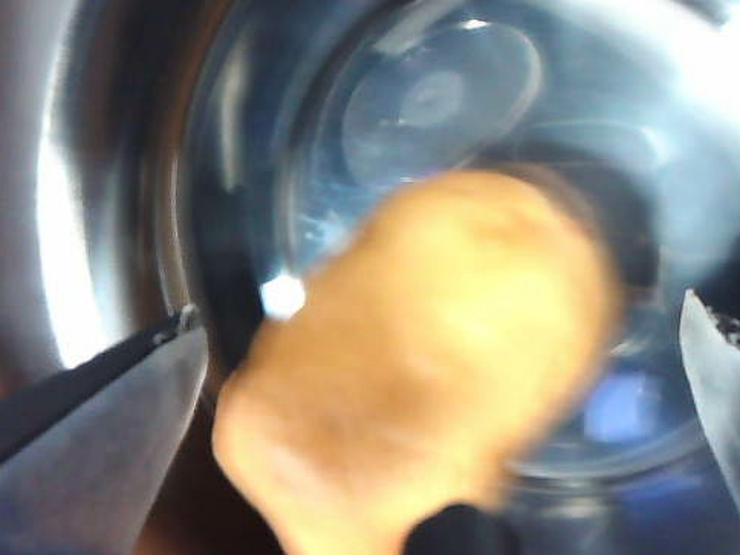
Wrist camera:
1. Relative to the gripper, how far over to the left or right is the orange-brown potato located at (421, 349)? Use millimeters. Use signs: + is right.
-5
